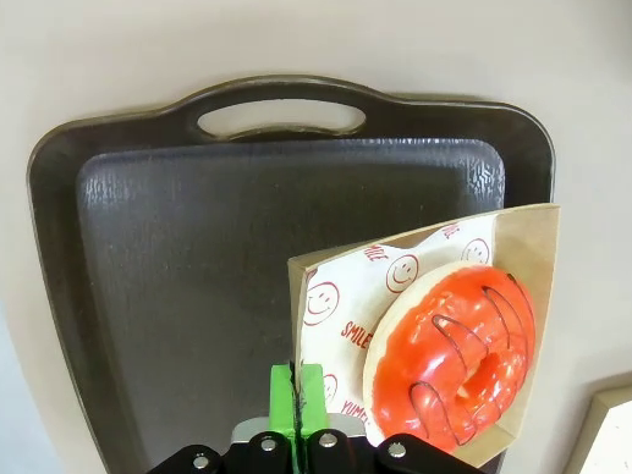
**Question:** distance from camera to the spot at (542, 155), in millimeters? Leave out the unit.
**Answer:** 218

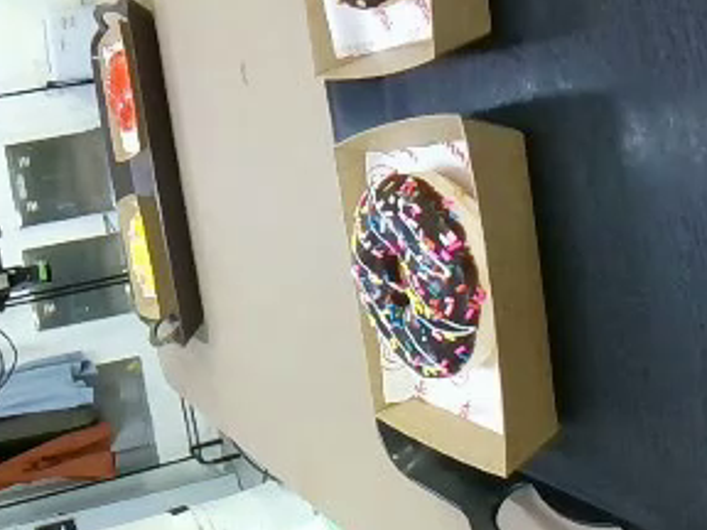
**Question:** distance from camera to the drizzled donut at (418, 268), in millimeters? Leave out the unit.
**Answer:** 381

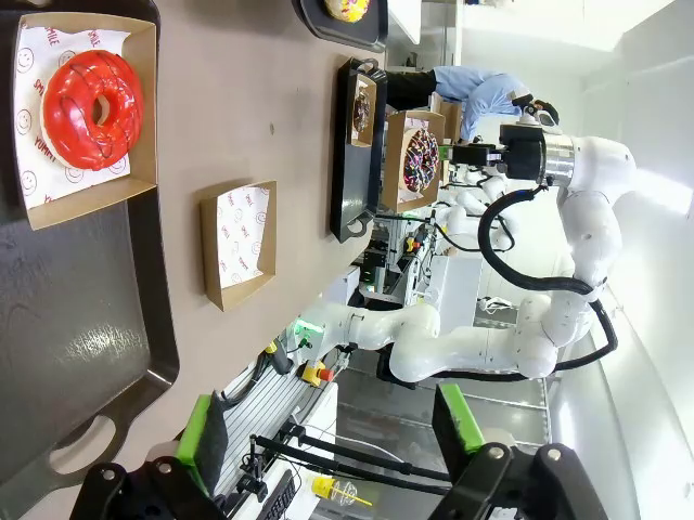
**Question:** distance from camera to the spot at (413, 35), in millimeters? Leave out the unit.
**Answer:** 1305

